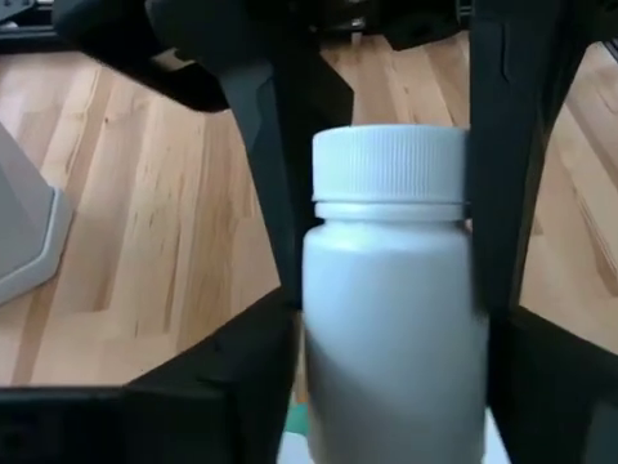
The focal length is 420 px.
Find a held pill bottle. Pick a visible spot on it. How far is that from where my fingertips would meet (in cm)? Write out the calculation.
Where the fingertips would meet: at (390, 308), depth ~ 11.0 cm
Held pill bottle: at (386, 309), depth ~ 7.8 cm
Forward = object depth - fingertip depth = 7.8 - 11.0 = -3.2 cm
Right of the fingertips ~ -0.4 cm
Down from the fingertips ~ -0.5 cm
Total distance = sqrt(forward**2 + right**2 + down**2) = sqrt((-3.2)**2 + (-0.4)**2 + (-0.5)**2) = 3.3 cm
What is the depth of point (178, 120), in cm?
43.0
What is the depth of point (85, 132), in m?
0.417
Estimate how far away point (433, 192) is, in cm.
7.8
